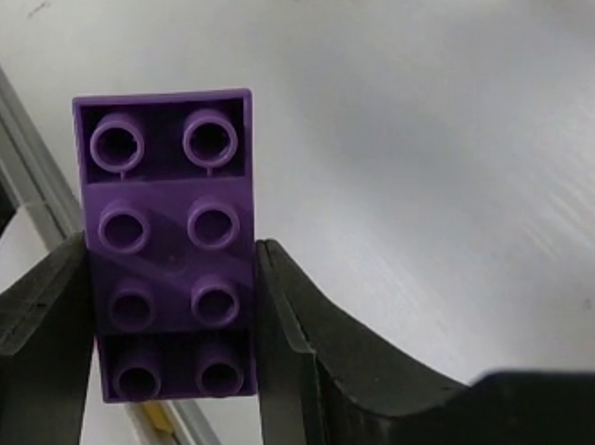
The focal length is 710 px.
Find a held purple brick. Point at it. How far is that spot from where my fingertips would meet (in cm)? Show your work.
Where the fingertips would meet: pixel (175, 251), depth ~ 14.9 cm
Held purple brick: pixel (164, 247), depth ~ 12.8 cm
Ahead = object depth - fingertip depth = 12.8 - 14.9 = -2.1 cm
Right of the fingertips ~ -0.1 cm
Down from the fingertips ~ -0.3 cm
Total distance = sqrt(ahead**2 + right**2 + down**2) = sqrt((-2.1)**2 + (-0.1)**2 + (-0.3)**2) = 2.1 cm
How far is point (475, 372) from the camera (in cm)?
29.4
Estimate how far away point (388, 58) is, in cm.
33.6
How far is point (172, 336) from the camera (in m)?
0.134
